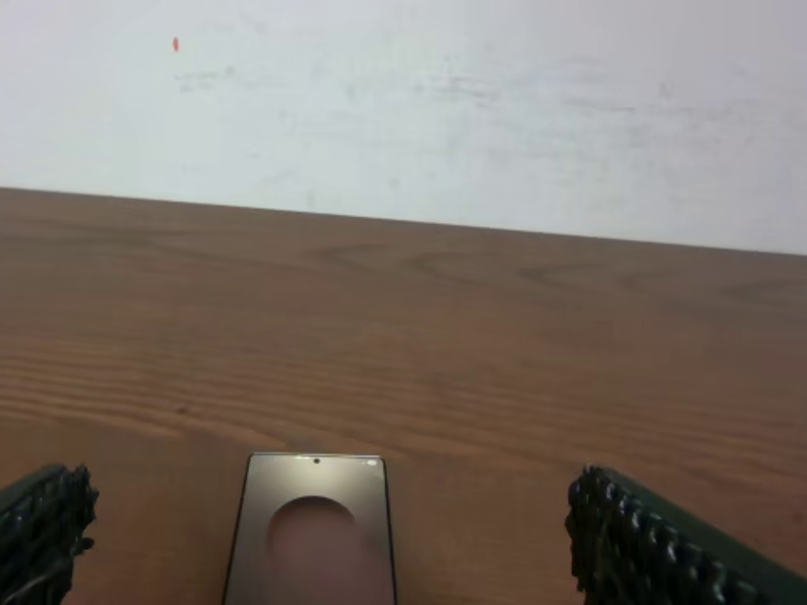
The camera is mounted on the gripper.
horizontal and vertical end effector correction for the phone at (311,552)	9 mm left; 152 mm down
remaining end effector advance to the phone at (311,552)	113 mm
